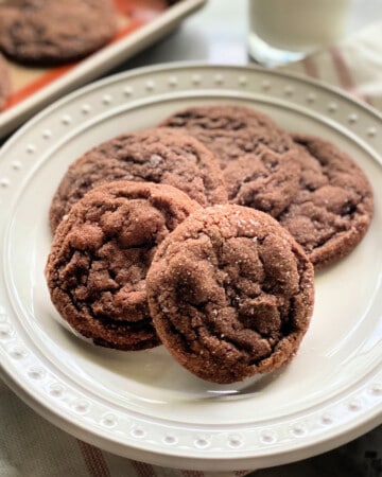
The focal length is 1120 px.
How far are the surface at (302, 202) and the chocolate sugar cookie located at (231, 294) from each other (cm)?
Approx. 9.0 cm

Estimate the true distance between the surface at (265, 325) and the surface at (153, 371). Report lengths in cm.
Approx. 5.8 cm

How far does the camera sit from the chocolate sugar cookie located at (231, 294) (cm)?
Approx. 50.2 cm

